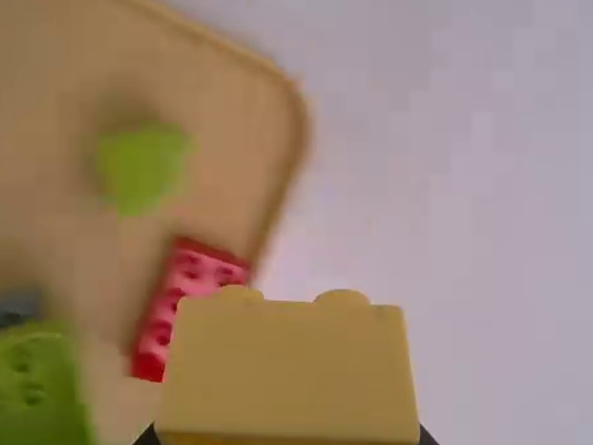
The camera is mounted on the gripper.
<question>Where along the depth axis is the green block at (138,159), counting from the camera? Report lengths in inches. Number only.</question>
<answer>8</answer>
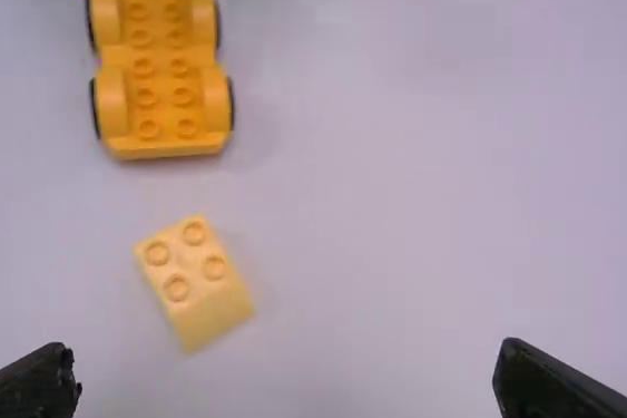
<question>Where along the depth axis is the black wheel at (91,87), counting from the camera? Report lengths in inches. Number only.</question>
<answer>7</answer>
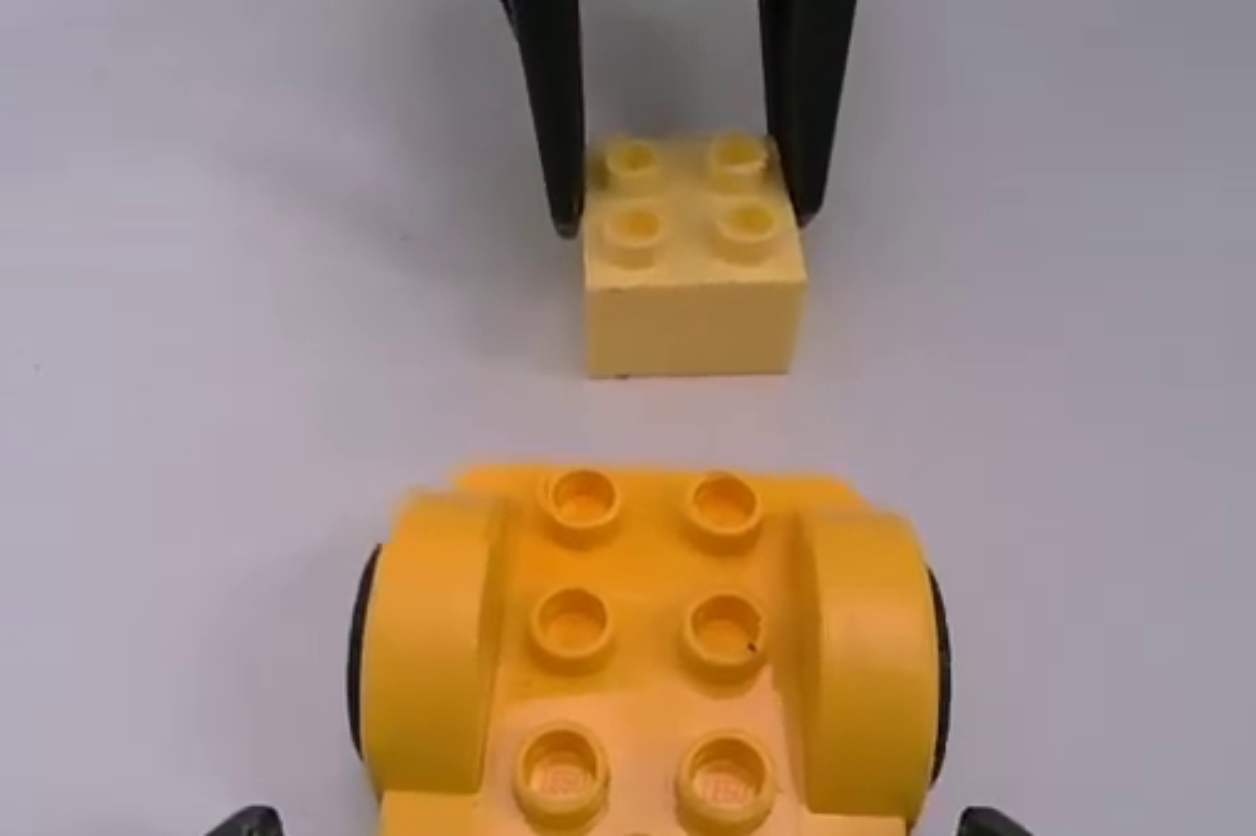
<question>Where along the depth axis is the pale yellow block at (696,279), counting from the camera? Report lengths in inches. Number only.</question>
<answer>5</answer>
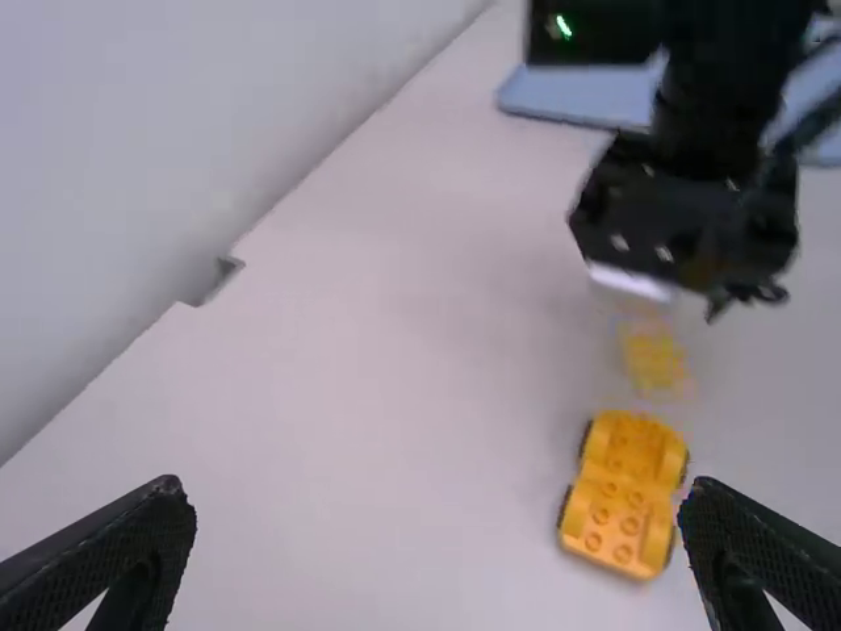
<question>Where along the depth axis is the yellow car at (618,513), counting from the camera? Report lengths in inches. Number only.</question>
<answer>11</answer>
